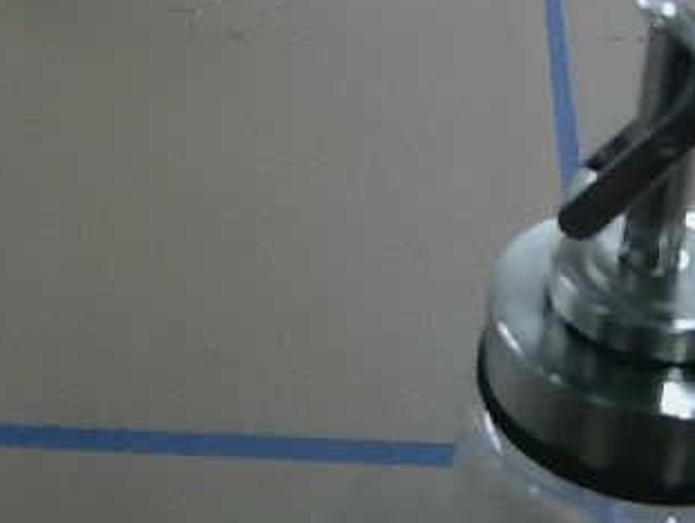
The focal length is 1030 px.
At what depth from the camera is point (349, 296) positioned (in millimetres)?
416

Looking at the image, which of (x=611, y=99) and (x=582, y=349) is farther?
(x=611, y=99)

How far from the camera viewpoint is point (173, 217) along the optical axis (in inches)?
18.14

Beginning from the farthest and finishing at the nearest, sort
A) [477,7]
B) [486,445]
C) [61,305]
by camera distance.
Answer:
[477,7], [61,305], [486,445]

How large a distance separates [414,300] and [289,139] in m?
0.14

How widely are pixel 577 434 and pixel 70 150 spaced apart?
408 millimetres

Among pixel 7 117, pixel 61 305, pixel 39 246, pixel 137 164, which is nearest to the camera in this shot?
pixel 61 305

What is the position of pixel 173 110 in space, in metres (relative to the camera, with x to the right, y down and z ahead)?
(-0.090, -0.078, 0.537)

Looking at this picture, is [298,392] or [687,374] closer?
[687,374]

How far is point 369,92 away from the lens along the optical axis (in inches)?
21.61

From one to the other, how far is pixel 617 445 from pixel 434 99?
16.39 inches

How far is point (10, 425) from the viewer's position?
36.4cm

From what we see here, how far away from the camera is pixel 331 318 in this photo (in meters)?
0.41

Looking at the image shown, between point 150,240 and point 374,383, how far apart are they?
0.13 meters

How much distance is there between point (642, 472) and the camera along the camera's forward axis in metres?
0.14

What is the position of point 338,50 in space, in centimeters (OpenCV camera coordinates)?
(-0.5, -12.1, 59.0)

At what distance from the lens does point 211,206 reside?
1.536 ft

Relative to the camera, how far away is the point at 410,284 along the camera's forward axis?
1.378ft

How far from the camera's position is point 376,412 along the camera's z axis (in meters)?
0.36

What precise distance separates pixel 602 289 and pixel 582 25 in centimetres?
49.8

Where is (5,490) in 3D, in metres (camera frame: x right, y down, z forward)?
(-0.110, 0.074, 0.342)

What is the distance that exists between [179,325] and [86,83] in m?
0.21
